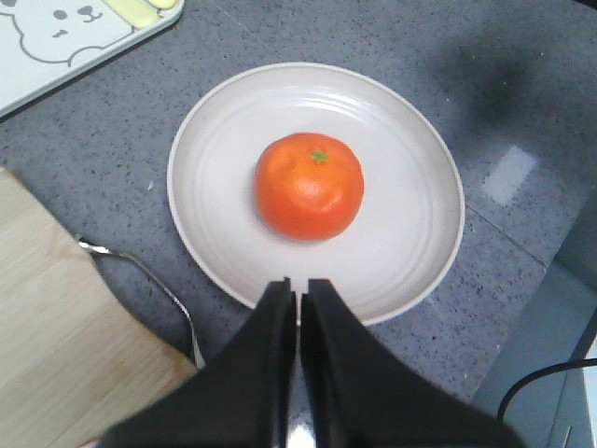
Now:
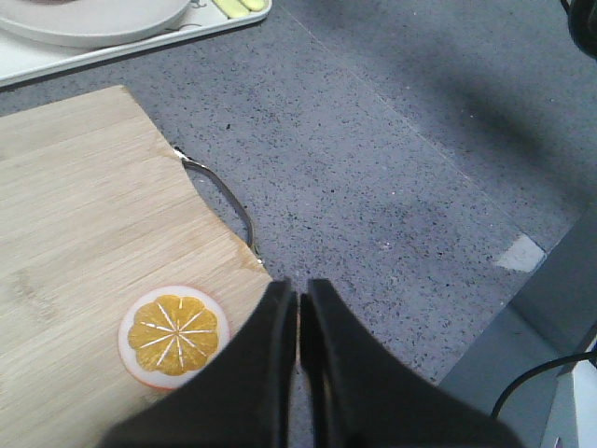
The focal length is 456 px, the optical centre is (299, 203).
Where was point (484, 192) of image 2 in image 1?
[467, 201]
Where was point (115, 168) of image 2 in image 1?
[8, 291]
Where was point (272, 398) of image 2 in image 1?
on the gripper
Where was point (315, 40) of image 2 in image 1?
[247, 33]
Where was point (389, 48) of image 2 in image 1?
[339, 23]
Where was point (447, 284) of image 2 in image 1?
[433, 336]
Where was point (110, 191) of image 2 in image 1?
[6, 326]
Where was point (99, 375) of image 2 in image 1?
out of view
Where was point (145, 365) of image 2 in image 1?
out of view
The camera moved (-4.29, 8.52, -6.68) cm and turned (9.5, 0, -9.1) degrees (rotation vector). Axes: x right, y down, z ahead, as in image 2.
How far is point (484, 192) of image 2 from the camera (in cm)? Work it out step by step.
Match in image 1: (467, 201)
Lens distortion: small
Without the rotation = (467, 201) rotated by (-9.5, 0, 9.1) degrees = (462, 304)
Parallax in y = 304 - 192 = 112 px
Pixels from centre = 304 - 203 = 101 px
Depth = (focal length * move down - pixels from centre * move ahead) / parallax = (456 * 8.52 - 101 * (-6.68)) / 112 = (3885.12 - (-674.68)) / 112 = 4559.8 / 112 = 40.7 cm
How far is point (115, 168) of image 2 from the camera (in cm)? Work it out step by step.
Match in image 1: (8, 291)
Lens distortion: small
Without the rotation = (8, 291) rotated by (-9.5, 0, 9.1) degrees = (-20, 322)
Parallax in y = 322 - 168 = 154 px
Pixels from centre = 322 - 203 = 119 px
Depth = (focal length * move down - pixels from centre * move ahead) / parallax = (456 * 8.52 - 119 * (-6.68)) / 154 = (3885.12 - (-794.92)) / 154 = 4680.04 / 154 = 30.4 cm
